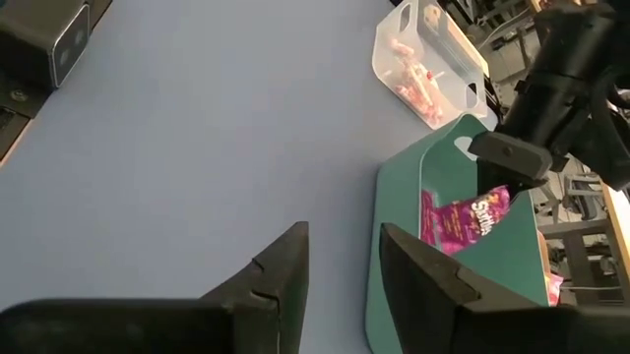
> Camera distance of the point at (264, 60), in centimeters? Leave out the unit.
32.7
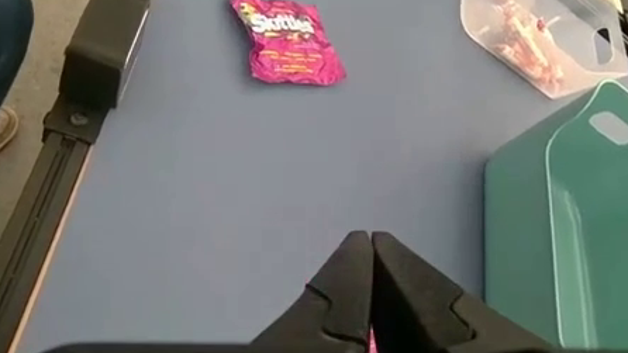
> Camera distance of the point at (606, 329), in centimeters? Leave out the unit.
41.8
